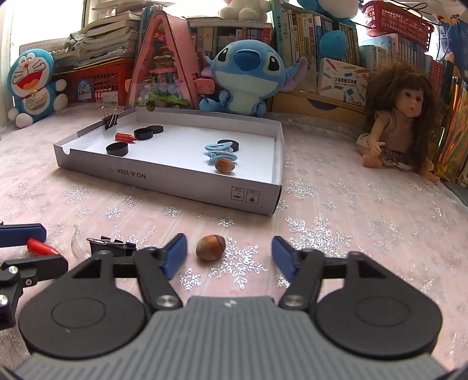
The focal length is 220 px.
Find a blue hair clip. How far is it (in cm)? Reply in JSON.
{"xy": [215, 155], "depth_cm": 28.0}
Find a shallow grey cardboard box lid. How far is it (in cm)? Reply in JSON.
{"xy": [215, 189], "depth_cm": 20.3}
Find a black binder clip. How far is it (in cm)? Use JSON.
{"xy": [120, 248], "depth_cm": 13.0}
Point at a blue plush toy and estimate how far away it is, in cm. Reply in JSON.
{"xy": [251, 72], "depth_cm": 35.8}
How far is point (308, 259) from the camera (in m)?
0.085
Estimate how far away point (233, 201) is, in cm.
20.6
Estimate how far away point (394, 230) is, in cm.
19.9
